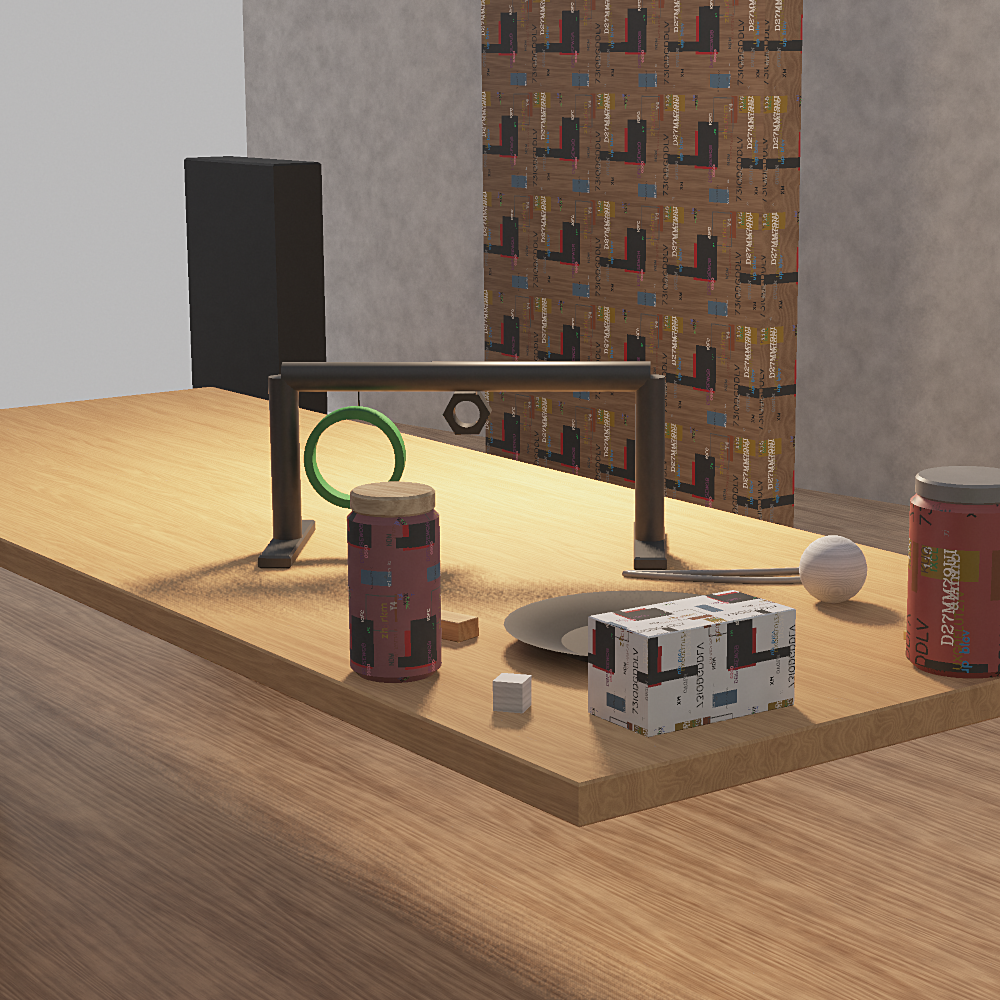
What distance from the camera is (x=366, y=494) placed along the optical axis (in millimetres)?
1617

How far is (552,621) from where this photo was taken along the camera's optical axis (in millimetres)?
1767

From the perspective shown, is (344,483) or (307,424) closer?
(344,483)

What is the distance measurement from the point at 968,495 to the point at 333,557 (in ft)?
2.173

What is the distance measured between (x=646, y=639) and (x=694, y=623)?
1.88 inches

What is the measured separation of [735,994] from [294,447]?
997 mm

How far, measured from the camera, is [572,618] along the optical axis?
1782mm

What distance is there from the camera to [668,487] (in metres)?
4.058

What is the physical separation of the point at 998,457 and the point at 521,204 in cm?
154.7

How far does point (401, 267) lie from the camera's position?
6618 millimetres

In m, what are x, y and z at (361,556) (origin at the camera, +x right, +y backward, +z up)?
(-0.101, -1.619, -0.041)

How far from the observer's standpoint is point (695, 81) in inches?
151.95

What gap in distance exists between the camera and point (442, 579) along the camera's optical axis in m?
1.954

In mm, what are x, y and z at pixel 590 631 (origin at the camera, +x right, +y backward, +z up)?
(63, -1541, -92)

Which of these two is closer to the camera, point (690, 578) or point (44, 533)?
point (690, 578)

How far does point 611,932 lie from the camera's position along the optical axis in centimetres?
283.7

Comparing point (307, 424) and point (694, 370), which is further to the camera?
point (694, 370)
